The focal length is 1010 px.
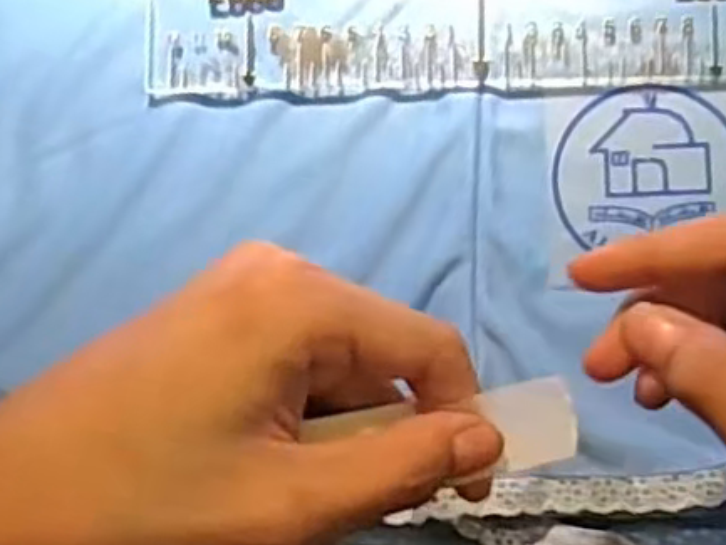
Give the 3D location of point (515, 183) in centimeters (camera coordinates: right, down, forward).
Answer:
(6.0, -3.4, 38.3)

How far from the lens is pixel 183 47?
0.41 metres

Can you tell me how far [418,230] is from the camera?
38.9cm

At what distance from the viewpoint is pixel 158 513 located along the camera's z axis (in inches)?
8.95

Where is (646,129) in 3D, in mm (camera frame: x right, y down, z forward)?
(110, -55, 375)

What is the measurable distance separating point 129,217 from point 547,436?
219mm

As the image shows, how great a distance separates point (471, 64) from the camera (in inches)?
15.17

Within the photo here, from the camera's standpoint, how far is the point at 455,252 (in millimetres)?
386

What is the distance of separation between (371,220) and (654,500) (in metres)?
0.15

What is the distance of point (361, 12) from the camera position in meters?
0.40

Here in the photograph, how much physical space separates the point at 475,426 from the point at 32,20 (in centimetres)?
27.0

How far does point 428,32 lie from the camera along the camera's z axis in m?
0.39

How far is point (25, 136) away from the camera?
42.8 cm

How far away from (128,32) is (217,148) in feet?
0.19

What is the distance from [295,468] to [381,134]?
19.1 centimetres

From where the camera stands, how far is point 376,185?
0.39 metres

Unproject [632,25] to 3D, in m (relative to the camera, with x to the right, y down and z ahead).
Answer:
(0.104, -0.095, 0.371)

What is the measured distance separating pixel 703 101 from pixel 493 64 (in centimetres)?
8.3
